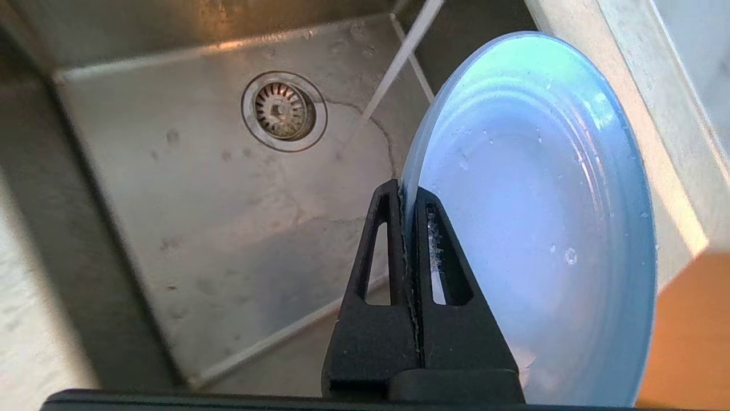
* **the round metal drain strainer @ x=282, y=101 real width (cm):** 11.4
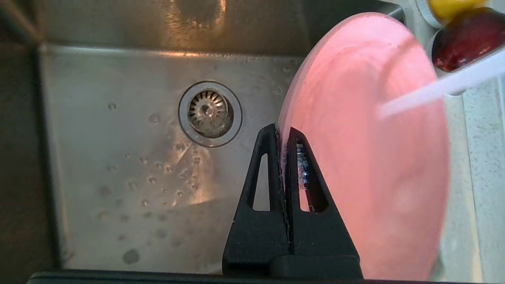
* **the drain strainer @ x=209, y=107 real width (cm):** 11.1
